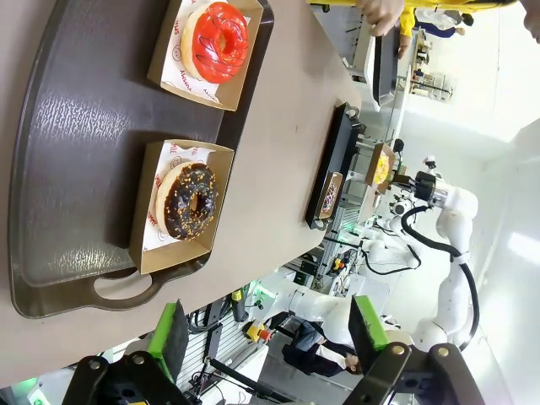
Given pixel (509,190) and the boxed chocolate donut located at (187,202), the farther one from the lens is pixel (509,190).
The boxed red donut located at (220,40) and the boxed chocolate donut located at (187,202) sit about 0.6 ft from each other.
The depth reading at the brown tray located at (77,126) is 0.7 ft.
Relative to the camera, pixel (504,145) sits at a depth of 10.7 ft.
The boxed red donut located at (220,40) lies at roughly 0.9 ft from the camera.
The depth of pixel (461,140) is 11.6 ft.
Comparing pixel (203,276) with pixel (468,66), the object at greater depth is pixel (468,66).
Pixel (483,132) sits 11.1 ft from the camera.
